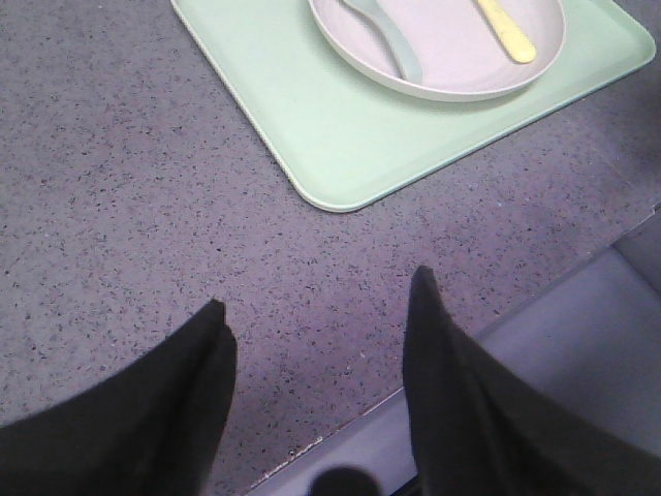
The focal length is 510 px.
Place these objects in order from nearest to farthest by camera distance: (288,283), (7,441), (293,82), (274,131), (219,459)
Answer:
(7,441) < (219,459) < (288,283) < (274,131) < (293,82)

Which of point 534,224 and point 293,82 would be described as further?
point 293,82

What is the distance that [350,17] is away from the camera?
0.445 metres

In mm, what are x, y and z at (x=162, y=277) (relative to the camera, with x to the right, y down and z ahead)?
(-105, 33, 316)

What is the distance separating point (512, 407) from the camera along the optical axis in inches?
3.01

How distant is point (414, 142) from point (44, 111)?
271 millimetres

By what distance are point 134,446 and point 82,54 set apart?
0.401m

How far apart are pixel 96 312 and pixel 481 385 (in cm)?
27.3

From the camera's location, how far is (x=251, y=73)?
40.3 centimetres

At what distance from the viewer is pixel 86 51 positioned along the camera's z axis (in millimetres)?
399

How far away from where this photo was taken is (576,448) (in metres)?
0.066

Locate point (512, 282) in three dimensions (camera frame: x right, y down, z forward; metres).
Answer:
(0.122, 0.039, 0.343)

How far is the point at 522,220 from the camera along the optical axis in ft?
1.207

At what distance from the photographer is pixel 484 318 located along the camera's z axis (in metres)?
0.328

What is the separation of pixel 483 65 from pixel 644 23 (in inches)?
7.65

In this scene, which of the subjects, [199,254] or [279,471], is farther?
[199,254]

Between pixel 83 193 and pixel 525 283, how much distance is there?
0.990ft

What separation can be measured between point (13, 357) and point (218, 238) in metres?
0.131

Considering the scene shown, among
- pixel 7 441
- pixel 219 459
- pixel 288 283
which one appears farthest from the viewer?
pixel 288 283

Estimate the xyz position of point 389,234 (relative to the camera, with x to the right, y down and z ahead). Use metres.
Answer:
(0.040, 0.006, 0.350)

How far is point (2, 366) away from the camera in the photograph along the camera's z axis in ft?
0.922

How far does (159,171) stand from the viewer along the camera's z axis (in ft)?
1.159

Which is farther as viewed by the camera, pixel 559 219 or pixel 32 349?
pixel 559 219
